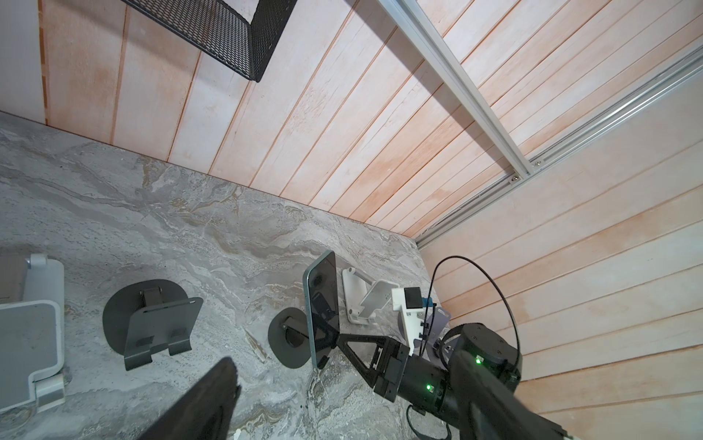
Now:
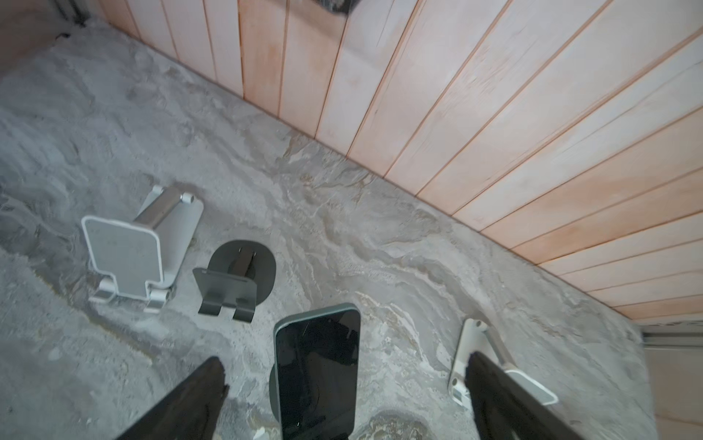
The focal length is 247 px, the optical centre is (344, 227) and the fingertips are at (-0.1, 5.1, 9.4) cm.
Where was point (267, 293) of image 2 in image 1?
[196, 317]
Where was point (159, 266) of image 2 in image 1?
[57, 343]
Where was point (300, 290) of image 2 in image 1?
[219, 305]
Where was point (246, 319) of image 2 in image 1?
[186, 348]
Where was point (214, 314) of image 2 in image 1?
[146, 363]
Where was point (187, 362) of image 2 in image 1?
[128, 431]
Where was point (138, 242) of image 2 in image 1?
[24, 323]
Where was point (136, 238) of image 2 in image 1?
[21, 318]
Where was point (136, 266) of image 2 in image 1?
[16, 358]
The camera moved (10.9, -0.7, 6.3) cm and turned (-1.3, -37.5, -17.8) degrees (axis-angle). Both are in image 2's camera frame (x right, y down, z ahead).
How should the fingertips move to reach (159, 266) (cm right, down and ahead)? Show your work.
Match in image 1: (57, 343)
Lens distortion: small
Without the rotation = (57, 343) rotated by (1.3, 37.5, 17.8) degrees = (280, 257)
Shift in x = 280 - 159 = 121 px
Pixels from centre = 280 - 344 = -64 px
Depth = (focal length * move right - pixels from centre * move ahead) / shift = (247 * 10.9 - (-64) * 6.3) / 121 = (2692.3 - (-403.2)) / 121 = 3095.5 / 121 = 25.6 cm
Right of the camera: about -19.1 cm
Down from the camera: about 3.7 cm
From the fingertips = (right, down, depth) - fingertips = (-19.1, 3.7, 25.6) - (-0.1, 5.1, 9.4) = (-19.0, -1.4, 16.2) cm
Between the fingers? no
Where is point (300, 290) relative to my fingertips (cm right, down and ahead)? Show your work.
Match in image 1: (219, 305)
Lens distortion: small
Without the rotation = (219, 305) rotated by (1.3, 37.5, 17.8) degrees = (374, 277)
Shift in x = 374 - 300 = 74 px
Pixels from centre = 374 - 344 = 30 px
Depth = (focal length * move right - pixels from centre * move ahead) / shift = (247 * 10.9 - 30 * 6.3) / 74 = (2692.3 - 189) / 74 = 2503.3 / 74 = 33.8 cm
Right of the camera: about -6.0 cm
Down from the camera: about 8.1 cm
From the fingertips = (right, down, depth) - fingertips = (-6.0, 8.1, 33.8) - (-0.1, 5.1, 9.4) = (-5.9, 3.0, 24.4) cm
Between the fingers? no
